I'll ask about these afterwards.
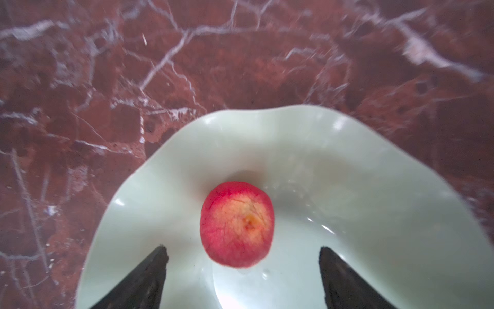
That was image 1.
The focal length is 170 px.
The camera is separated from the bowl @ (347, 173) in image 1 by 0.112 meters.
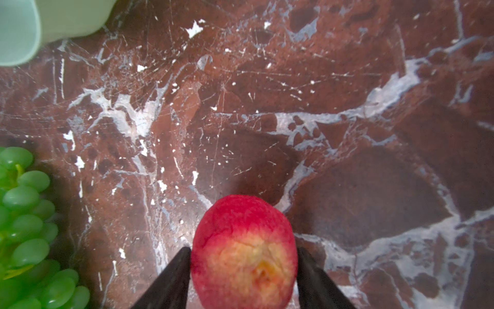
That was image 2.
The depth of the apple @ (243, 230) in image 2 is 0.079 meters.
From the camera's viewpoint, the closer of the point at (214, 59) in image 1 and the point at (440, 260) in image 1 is the point at (440, 260) in image 1.
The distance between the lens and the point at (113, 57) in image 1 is 0.205 meters.
